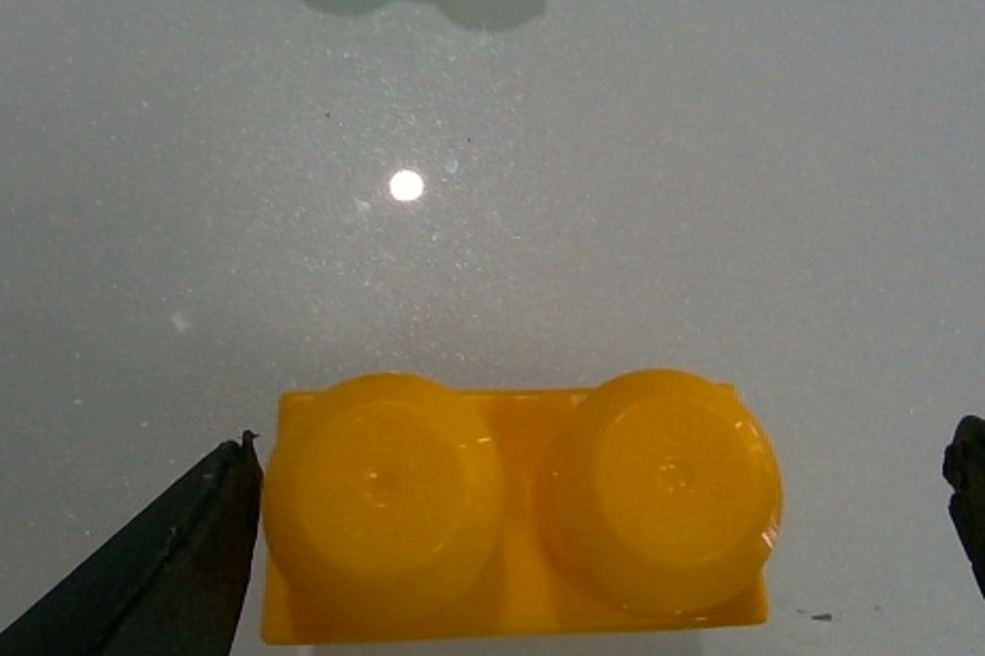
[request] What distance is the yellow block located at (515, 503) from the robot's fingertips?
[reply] 0.5 inches
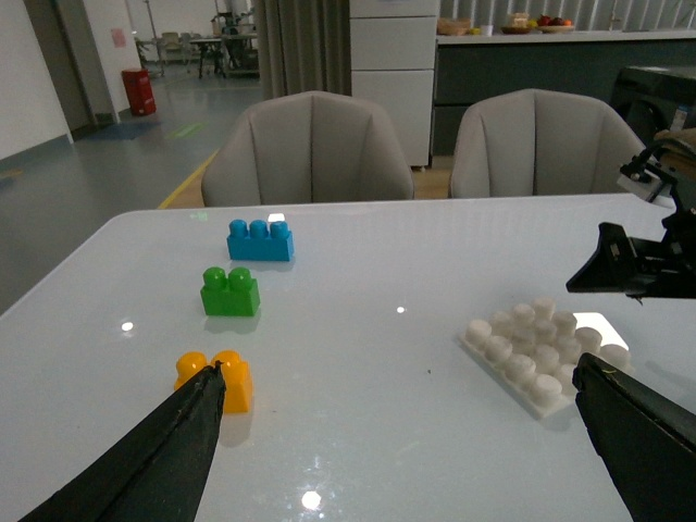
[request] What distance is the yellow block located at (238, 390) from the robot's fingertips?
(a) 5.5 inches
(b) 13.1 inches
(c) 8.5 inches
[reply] b
